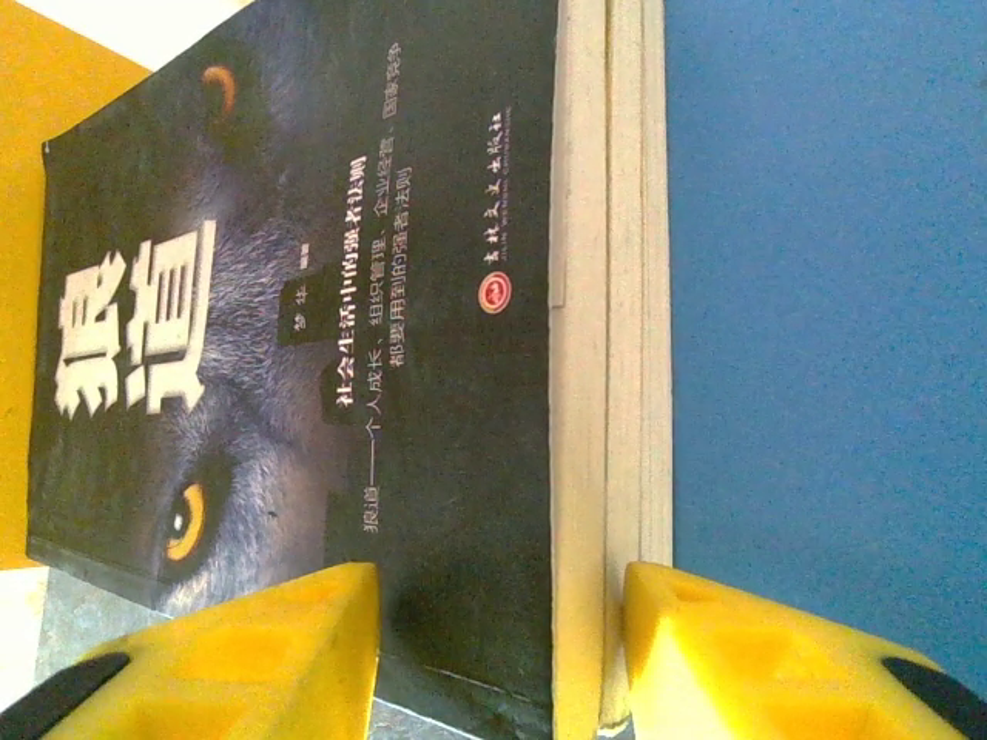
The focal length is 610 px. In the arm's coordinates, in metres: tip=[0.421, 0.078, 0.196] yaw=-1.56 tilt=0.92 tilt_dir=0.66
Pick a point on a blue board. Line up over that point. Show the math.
Blue board: pixel (833, 309)
Where the gripper would land: (502, 591)
Gap right in the image ≈ 0.045 m
Gap up in the image ≈ 0.046 m
Image right, in the arm's axes = (cos(yaw), sin(yaw)) = (cos(-1.56), sin(-1.56)) = (0.011, -1.000)
Image up, in the arm's axes = (-sin(yaw), cos(yaw)) = (1.000, 0.011)
Move = gap right × image right + gap up × image up = 0.045 × (0.011, -1.000) + 0.046 × (1.000, 0.011) = (0.046, -0.044) m
Target = tip + move = (0.421, 0.078) + (0.046, -0.044) = (0.467, 0.034) m
Length of the move = √(0.046² + (-0.044)²) = 0.064 m
Already lined up (within 0.02 m)? 0.064 ≥ 0.02, so no
